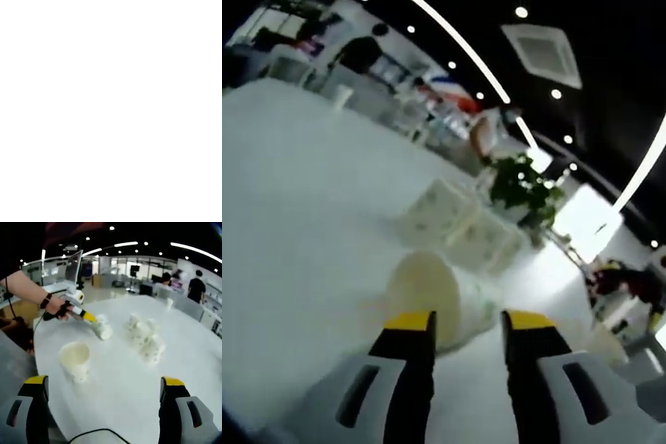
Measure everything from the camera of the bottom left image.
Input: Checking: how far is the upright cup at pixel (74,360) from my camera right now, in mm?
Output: 200 mm
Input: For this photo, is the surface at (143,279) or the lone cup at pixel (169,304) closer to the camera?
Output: the lone cup at pixel (169,304)
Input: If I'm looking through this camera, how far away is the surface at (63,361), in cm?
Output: 17.9 cm
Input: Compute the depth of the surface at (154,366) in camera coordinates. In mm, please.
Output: 285 mm
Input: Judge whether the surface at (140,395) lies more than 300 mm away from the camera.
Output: no
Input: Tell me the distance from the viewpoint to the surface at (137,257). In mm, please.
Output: 4281 mm
